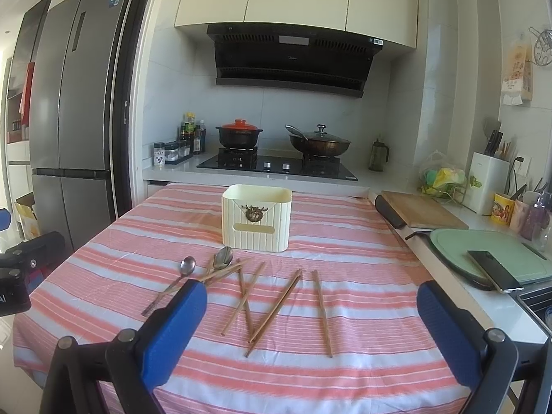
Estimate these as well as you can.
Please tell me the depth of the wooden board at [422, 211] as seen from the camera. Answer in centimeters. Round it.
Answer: 77 cm.
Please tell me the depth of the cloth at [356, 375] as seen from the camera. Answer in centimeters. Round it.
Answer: 29 cm.
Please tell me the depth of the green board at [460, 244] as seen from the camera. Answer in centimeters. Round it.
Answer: 56 cm.
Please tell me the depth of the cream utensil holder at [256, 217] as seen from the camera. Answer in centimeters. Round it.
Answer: 56 cm.
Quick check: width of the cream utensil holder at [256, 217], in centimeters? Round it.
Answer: 16 cm.
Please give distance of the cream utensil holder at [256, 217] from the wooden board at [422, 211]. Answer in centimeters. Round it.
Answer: 53 cm.
